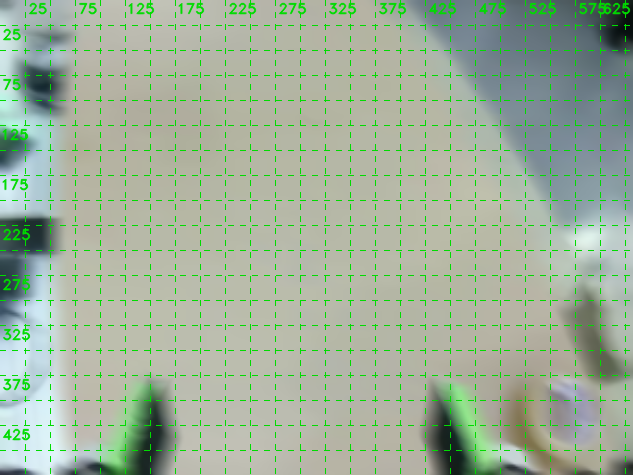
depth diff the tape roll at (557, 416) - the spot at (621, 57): -2.66 m
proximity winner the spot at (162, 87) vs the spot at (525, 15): the spot at (162, 87)
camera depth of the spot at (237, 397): 0.46 m
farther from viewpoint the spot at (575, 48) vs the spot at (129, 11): the spot at (575, 48)
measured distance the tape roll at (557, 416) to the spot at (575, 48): 3.35 m
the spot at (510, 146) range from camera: 2.14 m
